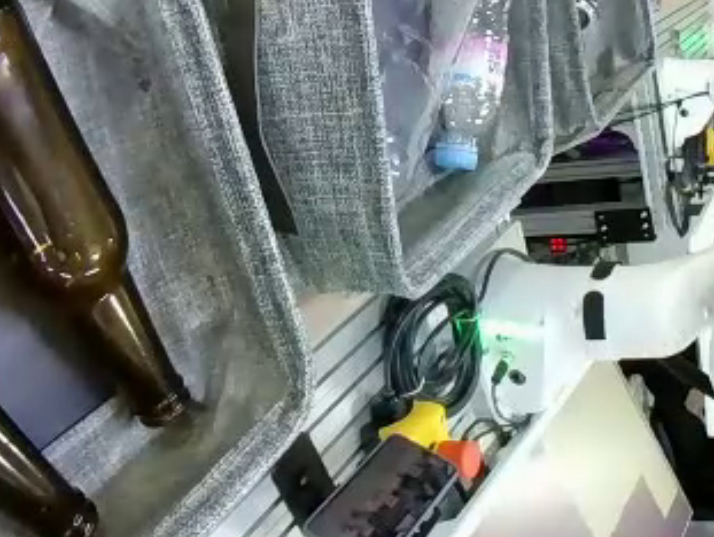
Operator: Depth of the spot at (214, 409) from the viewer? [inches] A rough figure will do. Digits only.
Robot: 15
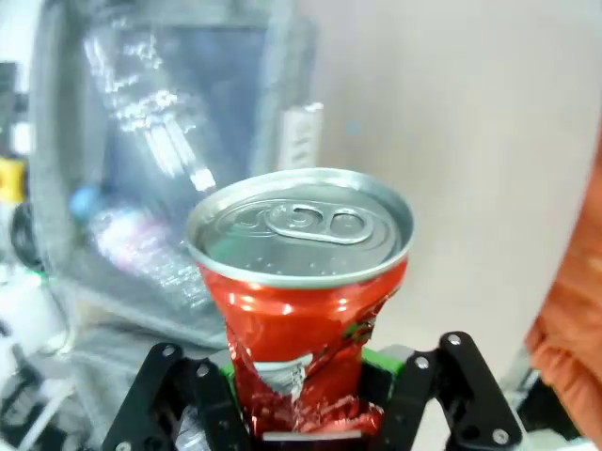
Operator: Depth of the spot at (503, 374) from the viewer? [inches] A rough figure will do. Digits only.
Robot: 15
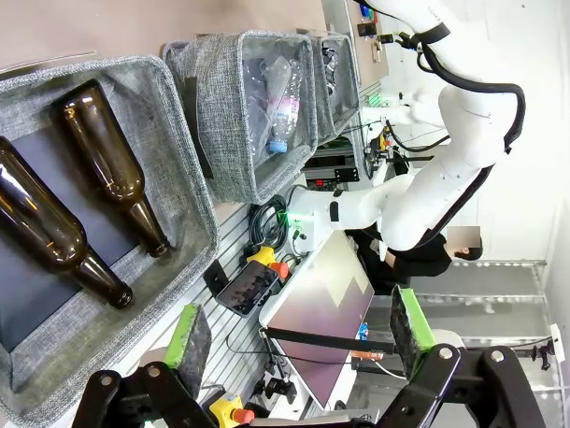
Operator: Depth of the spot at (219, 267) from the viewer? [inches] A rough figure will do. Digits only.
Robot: 29
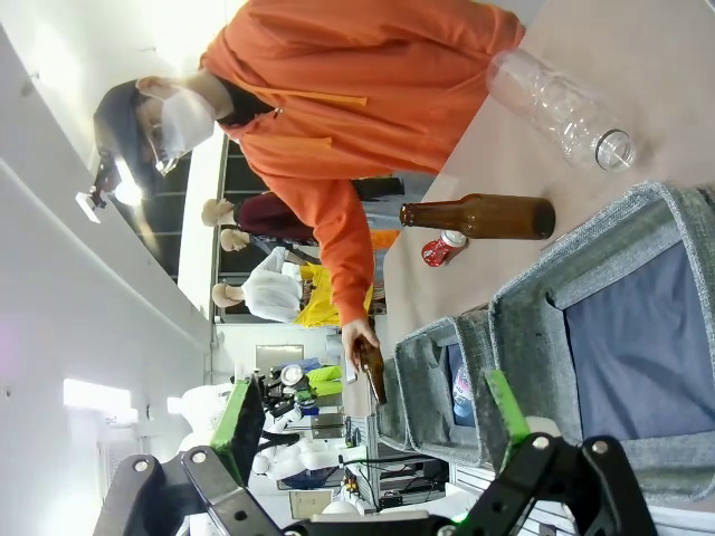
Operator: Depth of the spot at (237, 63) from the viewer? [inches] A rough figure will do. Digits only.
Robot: 23
